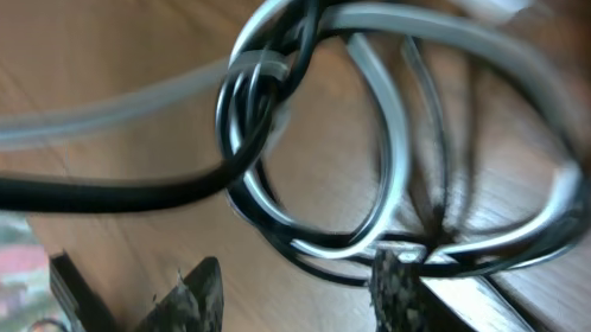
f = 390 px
**Question:** Depth-wise, the spot at (389, 57) or the spot at (37, 299): which comes first?
**Answer:** The spot at (389, 57)

**Question:** Is the spot at (361, 244) less than 10 centimetres out from the lens?
**Answer:** No

**Question:** What's the distance from my viewpoint to the spot at (507, 21)?
**Answer:** About 14.2 centimetres

**Question:** More than 9 centimetres between the camera and the spot at (368, 46)?
**Answer:** Yes

**Question:** Tell me if the spot at (490, 84) is nearer to the camera than 30 centimetres.
**Answer:** Yes

